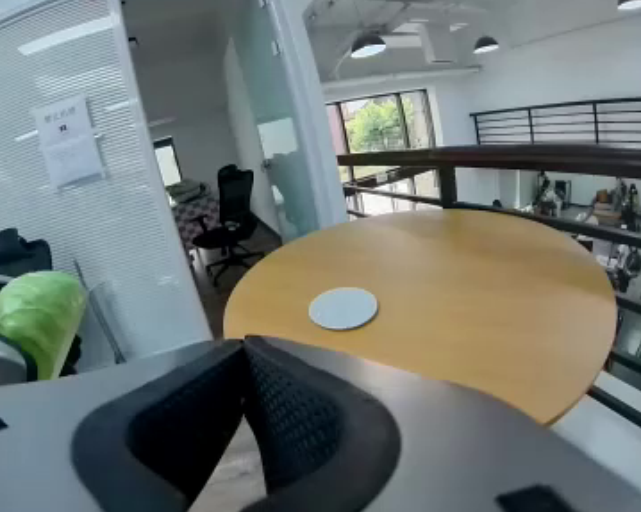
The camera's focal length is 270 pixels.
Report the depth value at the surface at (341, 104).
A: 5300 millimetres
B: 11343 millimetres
A
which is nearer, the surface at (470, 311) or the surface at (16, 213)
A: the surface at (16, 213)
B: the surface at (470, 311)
B
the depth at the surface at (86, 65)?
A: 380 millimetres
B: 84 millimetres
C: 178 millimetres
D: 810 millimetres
D
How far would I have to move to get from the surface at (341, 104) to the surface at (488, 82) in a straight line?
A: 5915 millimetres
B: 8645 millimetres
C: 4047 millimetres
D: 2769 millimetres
C
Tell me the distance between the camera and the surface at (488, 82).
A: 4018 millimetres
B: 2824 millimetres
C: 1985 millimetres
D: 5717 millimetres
D
